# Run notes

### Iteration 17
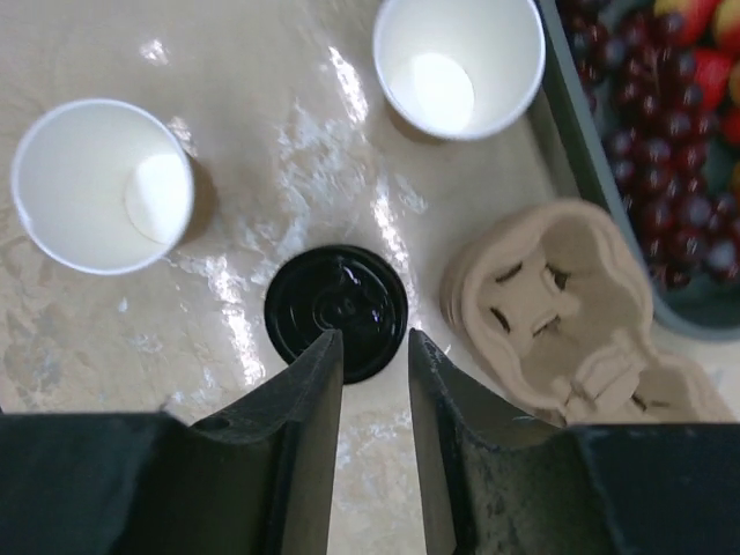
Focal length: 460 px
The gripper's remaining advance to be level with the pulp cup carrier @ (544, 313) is 3.7 inches.

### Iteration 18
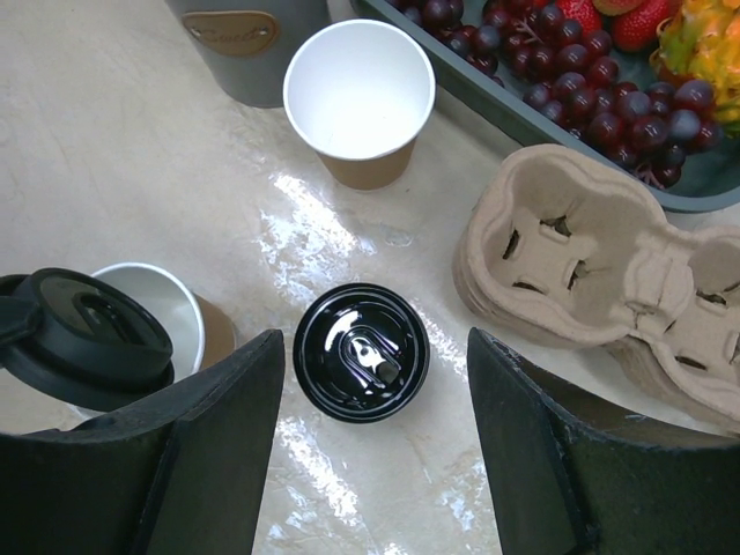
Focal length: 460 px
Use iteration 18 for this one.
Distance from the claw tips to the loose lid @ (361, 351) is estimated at 6.1 inches.
